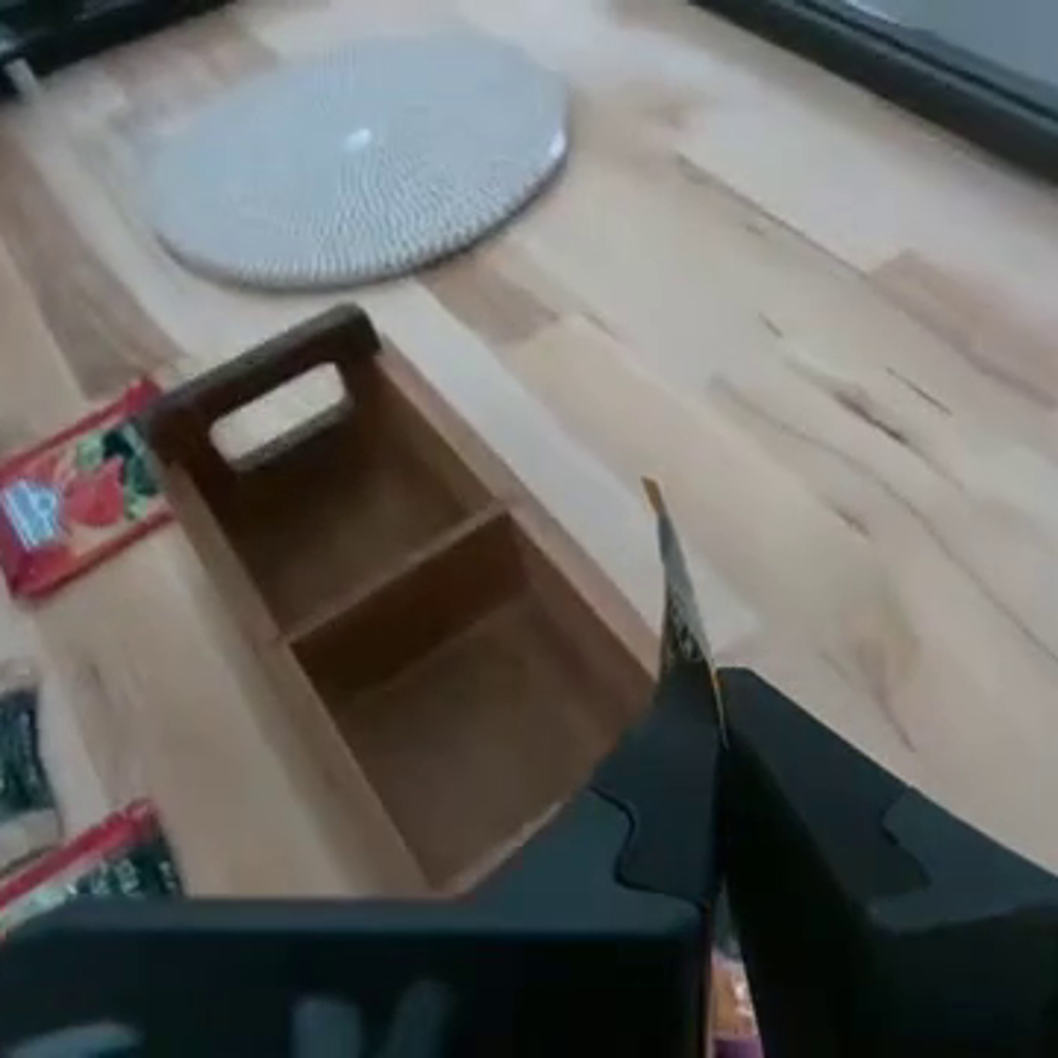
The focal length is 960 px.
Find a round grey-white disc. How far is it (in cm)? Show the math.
Pixel: (371, 157)
Opposite edges: (158, 230), (566, 98)
Apparent span = sqrt((566 - 158)^2 + (230 - 98)^2) = 429 px
True span ≈ 19.2 cm
Depth = focal length * true span / apparent span = 960 * 19.2 / 429 = 43.0 cm
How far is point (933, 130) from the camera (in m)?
0.41
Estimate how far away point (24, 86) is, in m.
0.51
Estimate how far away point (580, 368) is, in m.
0.34
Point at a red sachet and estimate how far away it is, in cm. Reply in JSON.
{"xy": [66, 501], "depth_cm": 32.2}
